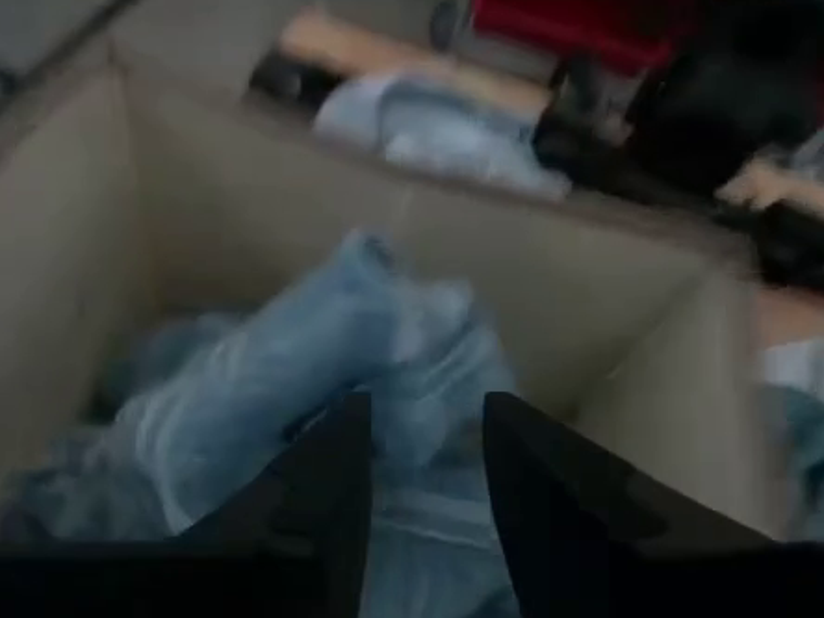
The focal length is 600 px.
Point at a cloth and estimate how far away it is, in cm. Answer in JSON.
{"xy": [401, 115], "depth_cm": 39.3}
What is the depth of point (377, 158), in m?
0.249
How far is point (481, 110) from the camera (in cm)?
39.7
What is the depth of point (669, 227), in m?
0.251
